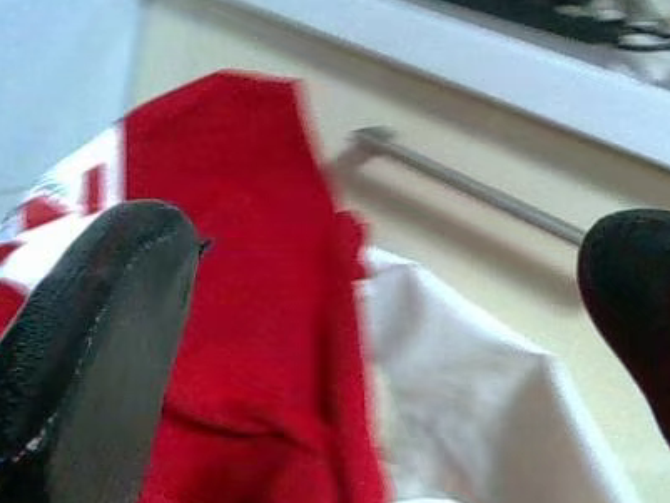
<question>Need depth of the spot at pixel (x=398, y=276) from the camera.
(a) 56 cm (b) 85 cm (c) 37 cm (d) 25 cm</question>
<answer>c</answer>
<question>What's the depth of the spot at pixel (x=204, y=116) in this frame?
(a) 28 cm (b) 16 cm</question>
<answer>a</answer>
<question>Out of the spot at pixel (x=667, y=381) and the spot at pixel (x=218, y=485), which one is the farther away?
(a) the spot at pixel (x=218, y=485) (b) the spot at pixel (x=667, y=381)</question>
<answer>a</answer>
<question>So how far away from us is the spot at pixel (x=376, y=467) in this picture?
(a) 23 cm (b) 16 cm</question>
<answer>a</answer>
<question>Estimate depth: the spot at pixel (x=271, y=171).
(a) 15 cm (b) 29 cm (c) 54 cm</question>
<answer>b</answer>
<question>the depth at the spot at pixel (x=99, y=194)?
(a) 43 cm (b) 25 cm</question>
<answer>b</answer>
